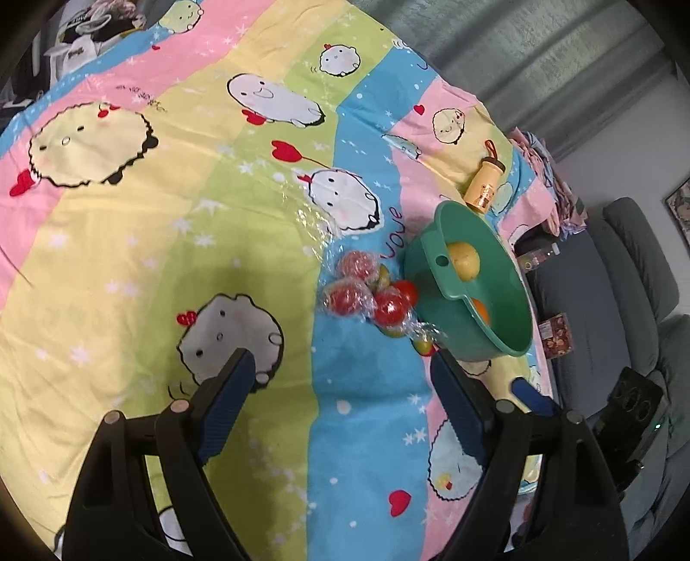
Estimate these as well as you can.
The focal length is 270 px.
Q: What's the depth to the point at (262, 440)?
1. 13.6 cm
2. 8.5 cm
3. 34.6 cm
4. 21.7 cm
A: 1
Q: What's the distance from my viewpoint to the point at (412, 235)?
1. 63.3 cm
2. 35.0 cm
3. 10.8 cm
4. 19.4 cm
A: 2
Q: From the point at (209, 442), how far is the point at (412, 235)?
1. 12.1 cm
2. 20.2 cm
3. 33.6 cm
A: 3
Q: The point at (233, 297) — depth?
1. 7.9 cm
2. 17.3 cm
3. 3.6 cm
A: 2
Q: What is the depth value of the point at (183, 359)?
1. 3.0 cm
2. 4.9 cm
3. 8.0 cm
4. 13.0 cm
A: 4
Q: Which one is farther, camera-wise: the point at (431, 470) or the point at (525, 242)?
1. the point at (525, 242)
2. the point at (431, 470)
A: 1
